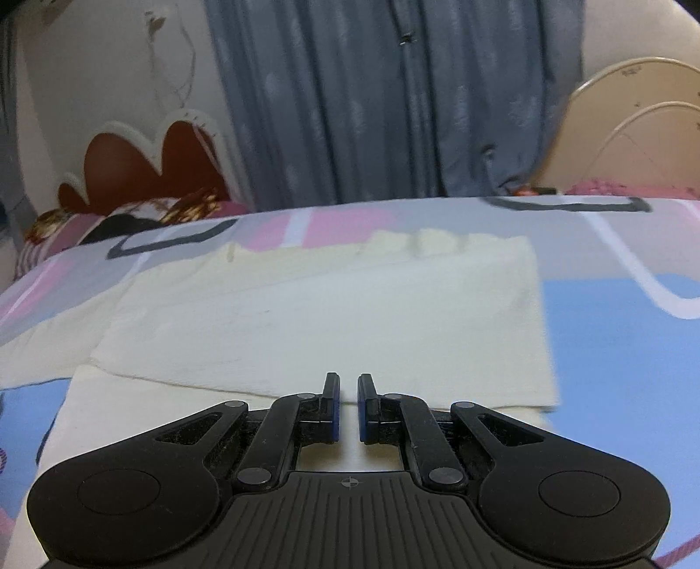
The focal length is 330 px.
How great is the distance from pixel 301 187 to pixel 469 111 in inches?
26.51

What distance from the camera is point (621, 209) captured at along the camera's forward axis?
0.912 ft

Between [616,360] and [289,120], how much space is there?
116.0 centimetres

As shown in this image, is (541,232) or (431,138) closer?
(541,232)

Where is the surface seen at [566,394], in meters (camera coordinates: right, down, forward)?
(0.119, 0.050, 0.145)

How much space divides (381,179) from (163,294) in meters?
1.028

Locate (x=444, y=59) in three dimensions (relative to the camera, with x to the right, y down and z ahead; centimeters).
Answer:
(30.5, -78.4, 80.7)

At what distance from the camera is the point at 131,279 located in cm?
33.2

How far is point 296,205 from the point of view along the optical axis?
121.5 cm

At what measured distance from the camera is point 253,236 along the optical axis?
355 mm

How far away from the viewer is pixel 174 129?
43.88 inches

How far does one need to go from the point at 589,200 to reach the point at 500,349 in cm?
28.8

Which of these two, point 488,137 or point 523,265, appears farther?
point 488,137

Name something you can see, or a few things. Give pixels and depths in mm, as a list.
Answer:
- garment [333, 315]: 222 mm
- bed [613, 350]: 156 mm

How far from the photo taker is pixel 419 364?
6.99 inches

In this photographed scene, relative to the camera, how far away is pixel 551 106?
30.78 inches

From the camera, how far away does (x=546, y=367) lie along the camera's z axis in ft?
0.511

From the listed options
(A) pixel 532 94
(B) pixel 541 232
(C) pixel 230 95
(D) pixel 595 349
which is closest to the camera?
(D) pixel 595 349
